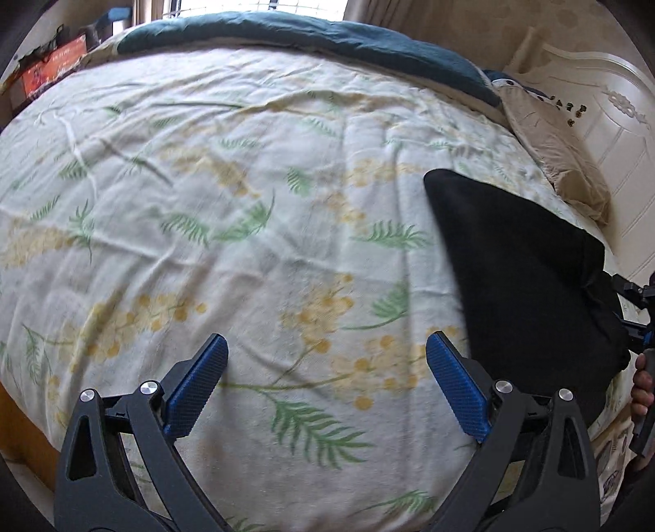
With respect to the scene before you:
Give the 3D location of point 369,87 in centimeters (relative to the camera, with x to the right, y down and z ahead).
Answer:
(8.2, -34.4, 39.4)

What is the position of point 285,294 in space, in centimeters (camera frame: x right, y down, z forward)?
(-2.3, 1.6, 13.8)

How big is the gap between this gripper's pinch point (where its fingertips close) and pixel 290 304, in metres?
0.025

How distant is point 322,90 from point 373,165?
0.580ft

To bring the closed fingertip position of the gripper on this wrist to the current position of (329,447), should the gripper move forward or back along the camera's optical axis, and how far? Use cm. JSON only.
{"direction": "back", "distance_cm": 3.1}

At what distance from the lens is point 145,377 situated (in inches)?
3.68

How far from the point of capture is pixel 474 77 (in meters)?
0.516

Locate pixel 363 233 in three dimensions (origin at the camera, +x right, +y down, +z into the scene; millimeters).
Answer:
(26, -23, 176)

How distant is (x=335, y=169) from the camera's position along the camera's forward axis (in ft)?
0.692

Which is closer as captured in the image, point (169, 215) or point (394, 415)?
point (394, 415)

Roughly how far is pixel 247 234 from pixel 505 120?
86.3cm

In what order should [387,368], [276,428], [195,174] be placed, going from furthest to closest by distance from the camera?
1. [195,174]
2. [387,368]
3. [276,428]

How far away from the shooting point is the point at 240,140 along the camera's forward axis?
204 mm

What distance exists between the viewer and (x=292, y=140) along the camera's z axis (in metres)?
0.223

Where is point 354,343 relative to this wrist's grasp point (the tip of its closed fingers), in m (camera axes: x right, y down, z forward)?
(0.015, 0.008, 0.003)

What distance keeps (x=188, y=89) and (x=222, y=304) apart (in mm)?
338

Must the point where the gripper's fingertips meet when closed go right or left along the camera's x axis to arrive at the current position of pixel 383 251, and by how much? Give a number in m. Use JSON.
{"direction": "right", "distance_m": 0.039}

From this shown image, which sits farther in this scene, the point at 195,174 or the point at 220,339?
the point at 195,174

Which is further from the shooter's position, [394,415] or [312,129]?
[312,129]

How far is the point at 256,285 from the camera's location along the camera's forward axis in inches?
5.38

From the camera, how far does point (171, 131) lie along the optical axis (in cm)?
19.1

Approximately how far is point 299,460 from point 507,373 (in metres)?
0.128

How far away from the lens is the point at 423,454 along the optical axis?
0.104 m

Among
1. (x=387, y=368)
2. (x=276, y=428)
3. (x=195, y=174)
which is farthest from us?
(x=195, y=174)

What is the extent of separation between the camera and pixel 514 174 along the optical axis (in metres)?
0.351

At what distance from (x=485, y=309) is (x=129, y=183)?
0.921 ft

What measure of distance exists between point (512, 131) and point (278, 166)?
789 millimetres
